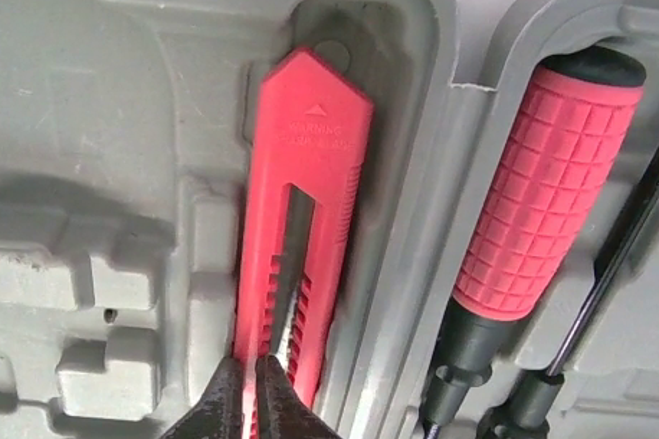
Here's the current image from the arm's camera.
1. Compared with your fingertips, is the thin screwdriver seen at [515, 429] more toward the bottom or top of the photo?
Bottom.
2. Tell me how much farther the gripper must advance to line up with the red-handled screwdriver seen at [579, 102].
0.6 centimeters.
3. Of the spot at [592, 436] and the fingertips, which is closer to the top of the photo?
The fingertips.
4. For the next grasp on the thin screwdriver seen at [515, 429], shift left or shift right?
Right.
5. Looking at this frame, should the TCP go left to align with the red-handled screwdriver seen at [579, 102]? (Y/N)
N.
